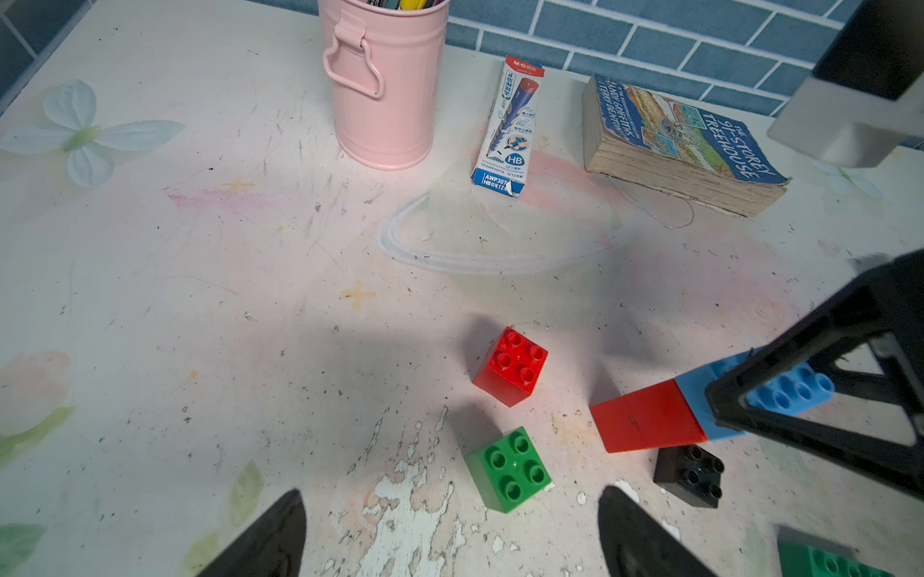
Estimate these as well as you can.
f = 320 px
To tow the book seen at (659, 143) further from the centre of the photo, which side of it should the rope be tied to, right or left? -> Right.
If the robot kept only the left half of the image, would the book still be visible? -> No.
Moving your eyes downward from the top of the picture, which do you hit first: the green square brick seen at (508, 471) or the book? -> The book.
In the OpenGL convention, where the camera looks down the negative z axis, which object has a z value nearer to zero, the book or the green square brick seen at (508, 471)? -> The green square brick.
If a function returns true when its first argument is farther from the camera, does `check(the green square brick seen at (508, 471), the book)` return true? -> No.
